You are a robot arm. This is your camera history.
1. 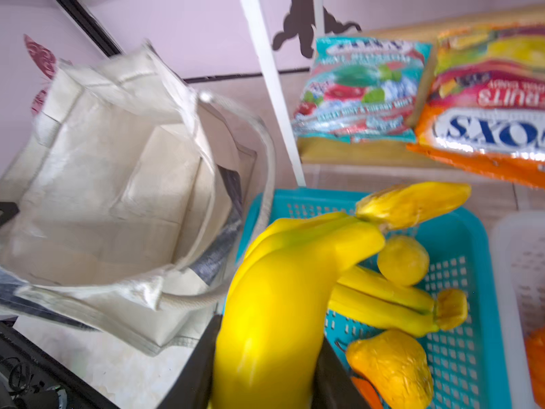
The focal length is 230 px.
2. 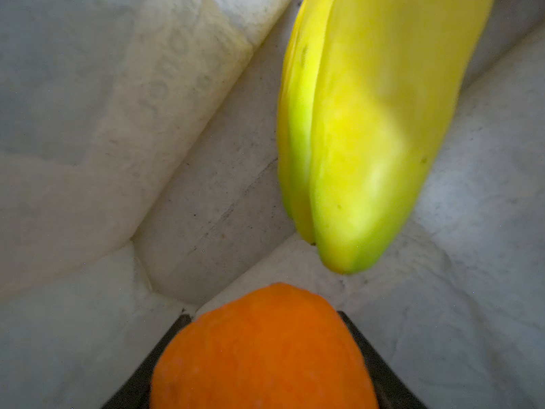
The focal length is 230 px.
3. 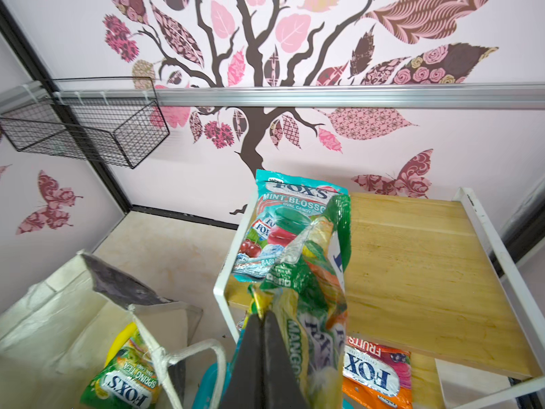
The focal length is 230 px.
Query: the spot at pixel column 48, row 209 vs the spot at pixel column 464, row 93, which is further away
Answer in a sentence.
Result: Depth comparison of the spot at pixel column 48, row 209 and the spot at pixel column 464, row 93: the farther is the spot at pixel column 48, row 209.
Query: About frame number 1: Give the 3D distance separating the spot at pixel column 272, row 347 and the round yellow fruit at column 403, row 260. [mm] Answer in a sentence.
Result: The real-world distance between the spot at pixel column 272, row 347 and the round yellow fruit at column 403, row 260 is approximately 266 mm.
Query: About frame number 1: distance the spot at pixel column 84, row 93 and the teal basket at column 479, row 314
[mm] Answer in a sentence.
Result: A straight line from the spot at pixel column 84, row 93 to the teal basket at column 479, row 314 would be 496 mm long.
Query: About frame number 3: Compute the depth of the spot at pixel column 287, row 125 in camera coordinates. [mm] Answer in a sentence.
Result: The z-distance from the camera to the spot at pixel column 287, row 125 is 538 mm.
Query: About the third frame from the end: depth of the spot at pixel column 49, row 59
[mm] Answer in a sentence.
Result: From where the picture was taken, the spot at pixel column 49, row 59 is about 549 mm away.
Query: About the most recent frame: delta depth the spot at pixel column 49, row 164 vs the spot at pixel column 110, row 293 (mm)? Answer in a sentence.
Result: The extra depth of the spot at pixel column 49, row 164 over the spot at pixel column 110, row 293 is 283 mm.
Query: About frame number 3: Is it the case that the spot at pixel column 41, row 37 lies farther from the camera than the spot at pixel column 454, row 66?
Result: yep
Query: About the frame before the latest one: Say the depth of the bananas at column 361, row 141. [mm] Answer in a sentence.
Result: The bananas at column 361, row 141 appears at a camera distance of 69 mm.
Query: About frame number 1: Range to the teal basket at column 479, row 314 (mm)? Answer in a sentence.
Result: The range from the camera to the teal basket at column 479, row 314 is 219 mm.
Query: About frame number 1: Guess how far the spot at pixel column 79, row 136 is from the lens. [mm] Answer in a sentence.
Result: The estimated depth of the spot at pixel column 79, row 136 from the camera is 305 mm.
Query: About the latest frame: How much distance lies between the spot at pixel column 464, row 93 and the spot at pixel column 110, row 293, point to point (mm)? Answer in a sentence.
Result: Going straight from the spot at pixel column 464, row 93 to the spot at pixel column 110, row 293 covers 643 mm.
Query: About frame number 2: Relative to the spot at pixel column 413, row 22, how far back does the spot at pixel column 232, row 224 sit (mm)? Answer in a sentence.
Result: Along the optical axis, the spot at pixel column 232, row 224 is offset behind the spot at pixel column 413, row 22 by 98 mm.
